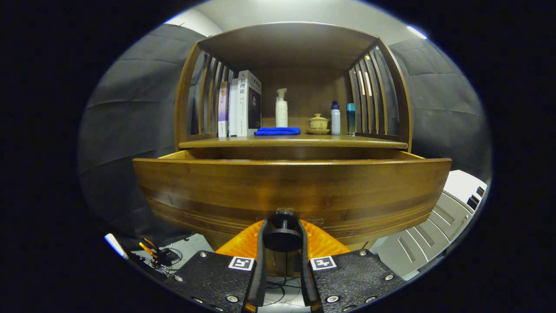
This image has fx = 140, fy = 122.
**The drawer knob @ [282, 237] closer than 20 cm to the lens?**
Yep

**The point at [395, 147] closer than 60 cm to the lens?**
Yep

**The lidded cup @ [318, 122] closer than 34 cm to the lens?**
Nope

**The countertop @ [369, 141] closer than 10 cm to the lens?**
Nope

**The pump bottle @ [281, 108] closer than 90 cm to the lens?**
Yep

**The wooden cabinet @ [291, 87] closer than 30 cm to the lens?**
Nope

